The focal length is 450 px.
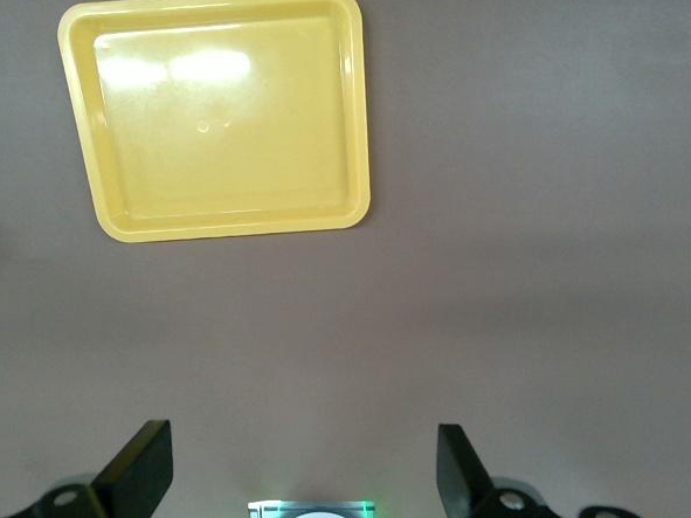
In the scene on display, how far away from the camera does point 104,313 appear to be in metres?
0.61

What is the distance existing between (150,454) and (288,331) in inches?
19.32

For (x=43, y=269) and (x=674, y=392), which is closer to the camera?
(x=43, y=269)

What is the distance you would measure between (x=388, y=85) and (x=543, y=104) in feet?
0.61

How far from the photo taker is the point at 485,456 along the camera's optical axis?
677 millimetres

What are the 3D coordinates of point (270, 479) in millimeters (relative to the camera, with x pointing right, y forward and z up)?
(-115, 684, -340)

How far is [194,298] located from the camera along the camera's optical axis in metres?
0.60

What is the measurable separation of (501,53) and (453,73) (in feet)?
0.19

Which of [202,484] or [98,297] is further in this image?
[202,484]

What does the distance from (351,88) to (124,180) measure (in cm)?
30.3

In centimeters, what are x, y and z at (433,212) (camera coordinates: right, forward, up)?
(11.1, 57.8, 5.9)

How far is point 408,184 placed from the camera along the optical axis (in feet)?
1.86

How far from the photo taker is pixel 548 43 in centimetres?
52.8

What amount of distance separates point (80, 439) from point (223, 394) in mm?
235

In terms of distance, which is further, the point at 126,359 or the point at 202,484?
the point at 202,484

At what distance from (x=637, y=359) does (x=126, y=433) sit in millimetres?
748

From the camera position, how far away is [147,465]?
128mm

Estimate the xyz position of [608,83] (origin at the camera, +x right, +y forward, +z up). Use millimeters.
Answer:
(312, 541, 208)

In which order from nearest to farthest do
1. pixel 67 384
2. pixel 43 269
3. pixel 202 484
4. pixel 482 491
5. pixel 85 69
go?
1. pixel 482 491
2. pixel 85 69
3. pixel 43 269
4. pixel 67 384
5. pixel 202 484

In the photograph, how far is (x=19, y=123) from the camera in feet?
1.78

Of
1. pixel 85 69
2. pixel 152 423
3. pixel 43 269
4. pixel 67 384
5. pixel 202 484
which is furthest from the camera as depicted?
pixel 202 484

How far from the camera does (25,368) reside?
24.78 inches

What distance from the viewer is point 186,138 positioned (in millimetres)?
549
